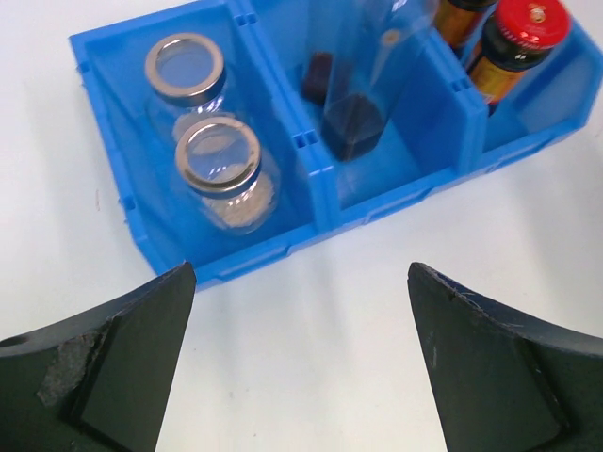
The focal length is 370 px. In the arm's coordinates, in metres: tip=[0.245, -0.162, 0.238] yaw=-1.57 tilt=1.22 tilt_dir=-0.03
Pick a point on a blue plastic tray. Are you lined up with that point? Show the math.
Blue plastic tray: at (440, 141)
Spot straight below the gripper: (287, 322)
Offset right in the image: about 0.149 m
Offset up in the image: about 0.169 m
Image right, in the arm's axes = (cos(yaw), sin(yaw)) = (cos(-1.57), sin(-1.57)) = (0.001, -1.000)
Image up, in the arm's axes = (-sin(yaw), cos(yaw)) = (1.000, 0.001)
Move = offset right * image right + offset up * image up = 0.149 * (0.001, -1.000) + 0.169 * (1.000, 0.001) = (0.169, -0.149) m
Target = tip + move = (0.245, -0.162) + (0.169, -0.149) = (0.414, -0.311) m
Distance to move = sqrt(0.169^2 + (-0.149)^2) = 0.225 m
Lined up (within 0.02 m)? 0.225 >= 0.02, so no
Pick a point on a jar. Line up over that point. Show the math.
Jar: at (233, 178)
Spot straight below the gripper: (287, 322)
Offset right in the image: about -0.046 m
Offset up in the image: about 0.101 m
Image right, in the arm's axes = (cos(yaw), sin(yaw)) = (cos(-1.57), sin(-1.57)) = (0.001, -1.000)
Image up, in the arm's axes = (-sin(yaw), cos(yaw)) = (1.000, 0.001)
Move = offset right * image right + offset up * image up = -0.046 * (0.001, -1.000) + 0.101 * (1.000, 0.001) = (0.101, 0.046) m
Target = tip + move = (0.245, -0.162) + (0.101, 0.046) = (0.346, -0.116) m
Distance to move = sqrt(0.101^2 + 0.046^2) = 0.111 m
Lined up already (within 0.02 m)? 0.111 >= 0.02, so no
